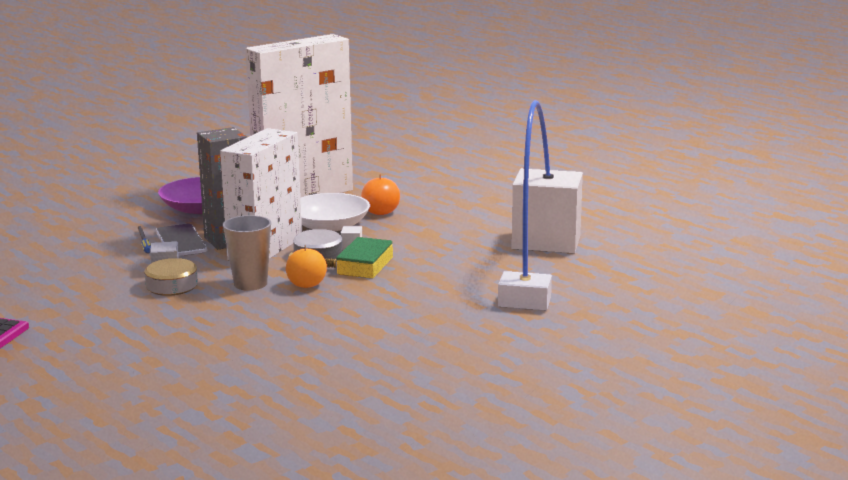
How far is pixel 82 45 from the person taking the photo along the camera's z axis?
3.928 meters

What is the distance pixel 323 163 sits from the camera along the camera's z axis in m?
2.612

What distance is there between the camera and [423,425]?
1.767 meters

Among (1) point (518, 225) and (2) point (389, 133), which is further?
(2) point (389, 133)

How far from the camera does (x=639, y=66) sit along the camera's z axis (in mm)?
3626

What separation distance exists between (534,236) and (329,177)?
490 millimetres

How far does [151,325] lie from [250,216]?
0.263m

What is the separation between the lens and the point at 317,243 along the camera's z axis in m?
2.299

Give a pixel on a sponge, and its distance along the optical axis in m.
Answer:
(364,257), 2.243 m

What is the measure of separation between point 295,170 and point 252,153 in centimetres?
14.4

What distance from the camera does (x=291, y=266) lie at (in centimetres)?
217.9

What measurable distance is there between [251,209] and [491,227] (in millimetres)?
463

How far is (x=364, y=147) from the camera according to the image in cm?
294.5

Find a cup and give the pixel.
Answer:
(248, 250)

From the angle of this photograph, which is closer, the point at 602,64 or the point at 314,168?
the point at 314,168

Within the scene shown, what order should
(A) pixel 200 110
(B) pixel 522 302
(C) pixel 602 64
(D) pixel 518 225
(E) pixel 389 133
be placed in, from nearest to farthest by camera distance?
(B) pixel 522 302
(D) pixel 518 225
(E) pixel 389 133
(A) pixel 200 110
(C) pixel 602 64

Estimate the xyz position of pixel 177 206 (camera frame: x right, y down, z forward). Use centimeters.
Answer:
(-46.3, -6.3, 251.1)

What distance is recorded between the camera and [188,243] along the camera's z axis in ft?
7.806

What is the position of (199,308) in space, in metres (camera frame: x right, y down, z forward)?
(-0.358, 0.109, 2.131)
